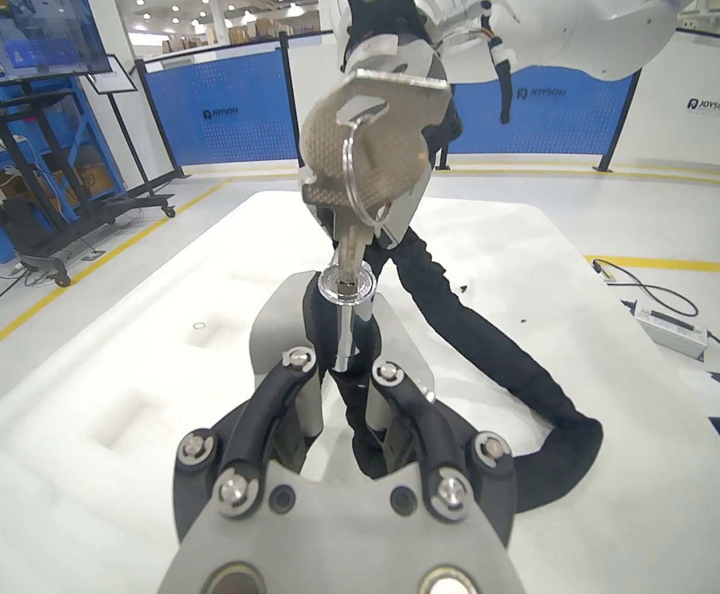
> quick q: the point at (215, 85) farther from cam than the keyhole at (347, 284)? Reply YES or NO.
YES.
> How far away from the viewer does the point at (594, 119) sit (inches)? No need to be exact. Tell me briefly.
The camera is separated from the point at (594, 119) by 95 inches.
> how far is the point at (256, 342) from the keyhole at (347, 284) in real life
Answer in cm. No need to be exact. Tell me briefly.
The distance from the keyhole at (347, 284) to the point at (256, 342) is 4 centimeters.
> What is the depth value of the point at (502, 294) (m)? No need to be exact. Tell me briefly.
The camera is separated from the point at (502, 294) by 0.35 meters.
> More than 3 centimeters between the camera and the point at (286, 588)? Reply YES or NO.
YES.
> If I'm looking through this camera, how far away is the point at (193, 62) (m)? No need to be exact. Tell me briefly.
From the viewpoint of this photo, the point at (193, 62) is 2.46 meters away.
